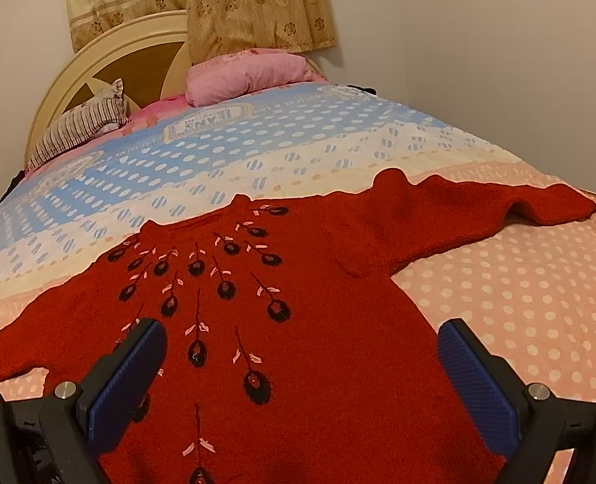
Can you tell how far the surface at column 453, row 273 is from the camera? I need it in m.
Looks like 0.285 m.
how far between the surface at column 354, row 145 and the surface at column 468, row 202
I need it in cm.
29.1 cm
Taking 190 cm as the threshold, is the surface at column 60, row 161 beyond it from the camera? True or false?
False
